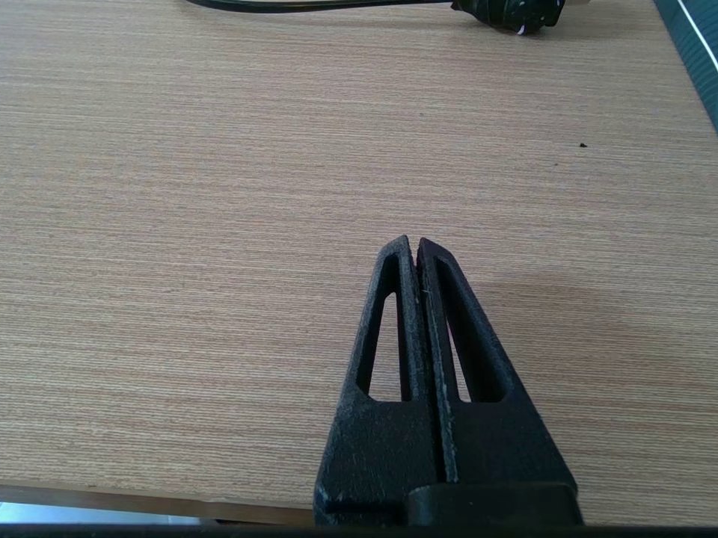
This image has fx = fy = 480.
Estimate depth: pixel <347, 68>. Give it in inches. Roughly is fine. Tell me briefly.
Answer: Pixel <347, 68> has a depth from the camera of 9 in.
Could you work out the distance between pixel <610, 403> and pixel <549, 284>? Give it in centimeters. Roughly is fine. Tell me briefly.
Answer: As the crow flies, pixel <610, 403> to pixel <549, 284> is 4 cm.
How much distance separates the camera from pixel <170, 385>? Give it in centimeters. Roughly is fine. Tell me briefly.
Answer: The estimated depth of pixel <170, 385> from the camera is 14 cm.
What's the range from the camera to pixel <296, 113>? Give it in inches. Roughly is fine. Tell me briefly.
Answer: Measured from the camera, pixel <296, 113> is 8 in away.
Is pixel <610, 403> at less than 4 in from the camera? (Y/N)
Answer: N
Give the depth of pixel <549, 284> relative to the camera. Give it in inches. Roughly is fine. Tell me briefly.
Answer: The camera sees pixel <549, 284> at a depth of 6 in.
